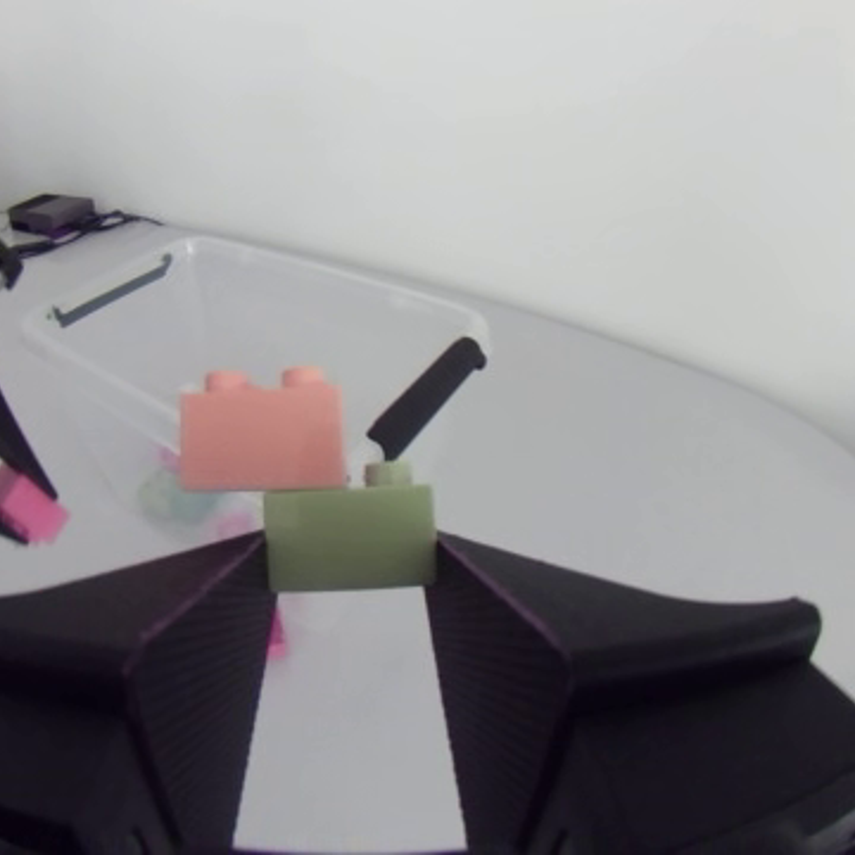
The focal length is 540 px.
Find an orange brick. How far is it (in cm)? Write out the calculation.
Pixel: (262, 433)
Endpoints: (178, 433), (342, 428)
Apparent size = √((342 - 178)² + (433 - 428)²) = 164 px
Physical size ≈ 3.2 cm
Distance = focal length × physical size / apparent size = 540 × 3.2 / 164 = 10.5 cm
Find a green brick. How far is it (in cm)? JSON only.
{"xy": [350, 535], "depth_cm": 9.9}
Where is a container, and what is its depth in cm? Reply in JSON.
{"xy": [331, 271], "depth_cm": 38.3}
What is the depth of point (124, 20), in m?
0.788
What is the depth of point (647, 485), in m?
0.459
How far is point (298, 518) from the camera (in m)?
0.099
